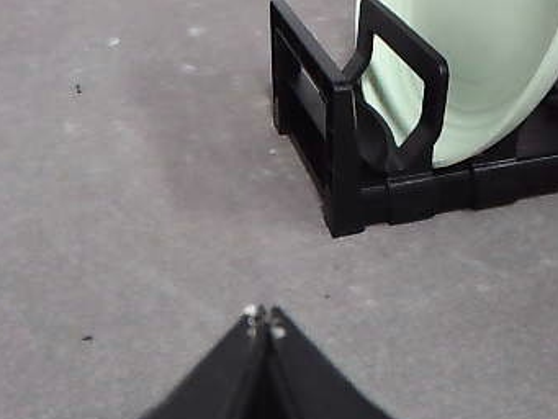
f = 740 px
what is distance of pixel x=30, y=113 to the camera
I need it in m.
Roughly 0.475m
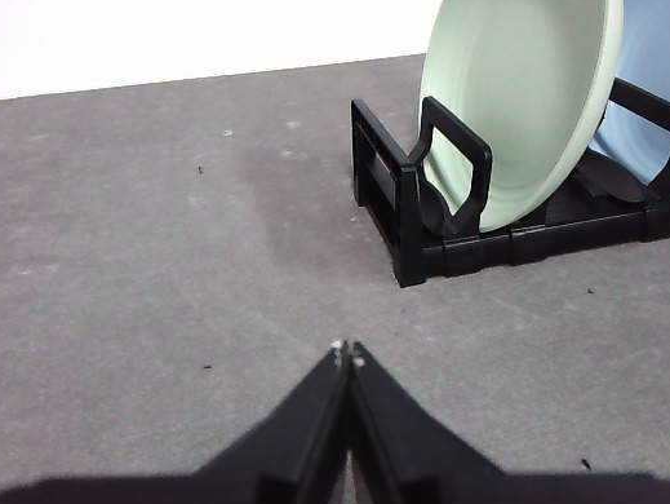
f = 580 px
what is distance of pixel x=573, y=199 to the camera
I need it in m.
Roughly 0.409m
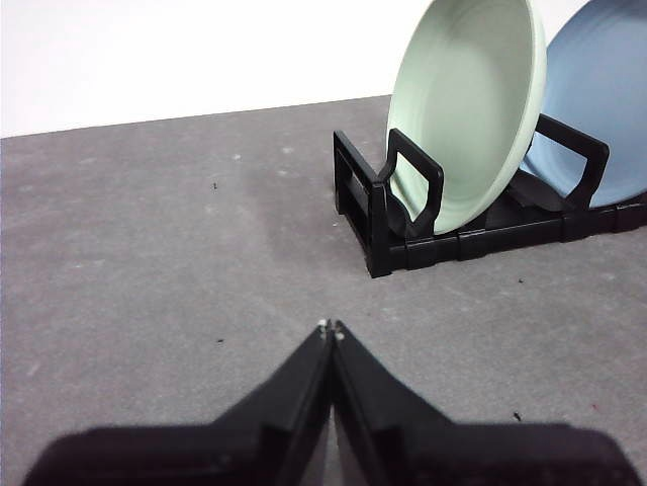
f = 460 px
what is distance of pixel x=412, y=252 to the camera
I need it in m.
Roughly 0.352m
